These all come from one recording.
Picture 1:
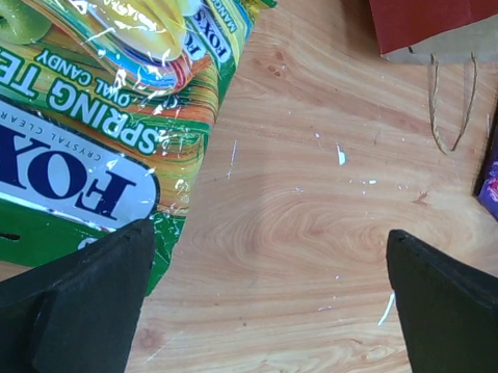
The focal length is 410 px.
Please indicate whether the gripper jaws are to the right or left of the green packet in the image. right
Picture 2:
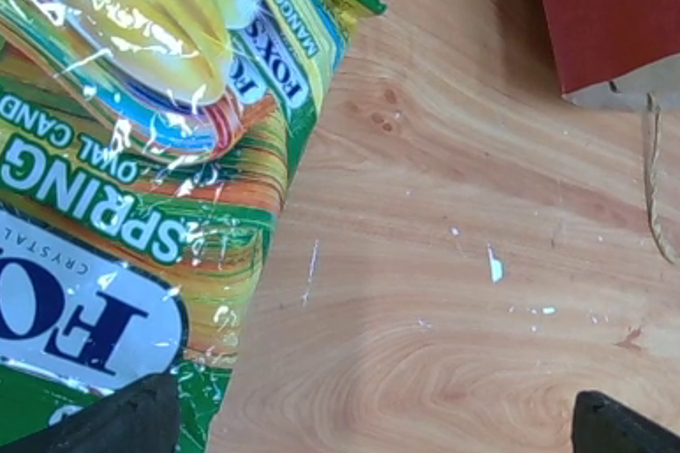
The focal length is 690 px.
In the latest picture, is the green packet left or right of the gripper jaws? left
